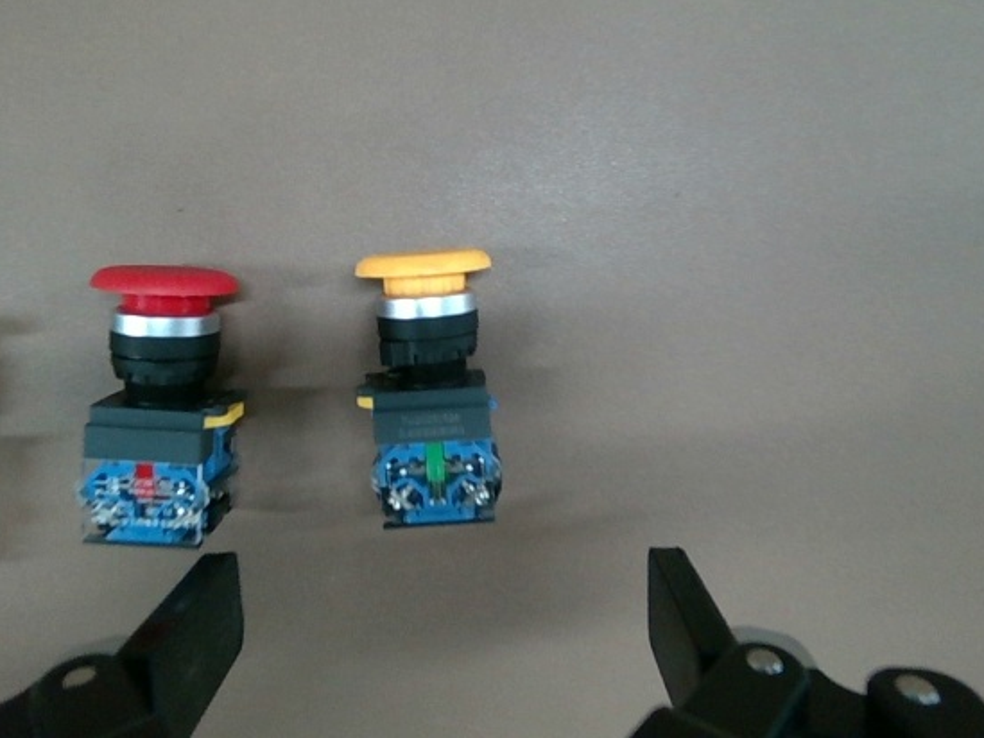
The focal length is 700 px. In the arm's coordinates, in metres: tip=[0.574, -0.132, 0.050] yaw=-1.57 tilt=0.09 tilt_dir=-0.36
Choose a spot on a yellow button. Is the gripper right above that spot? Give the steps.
Yellow button: pixel (429, 398)
Where the gripper would land: (447, 515)
Offset right in the image: about -0.005 m
Offset up in the image: about 0.033 m
Image right, in the arm's axes = (cos(yaw), sin(yaw)) = (cos(-1.57), sin(-1.57)) = (0.001, -1.000)
Image up, in the arm's axes = (-sin(yaw), cos(yaw)) = (1.000, 0.001)
Move = offset right * image right + offset up * image up = -0.005 * (0.001, -1.000) + 0.033 * (1.000, 0.001) = (0.033, 0.005) m
Goal = tip + move = (0.574, -0.132) + (0.033, 0.005) = (0.607, -0.127) m
Distance to move = sqrt(0.033^2 + 0.005^2) = 0.033 m
Lined up (within 0.02 m)? 0.033 >= 0.02, so no
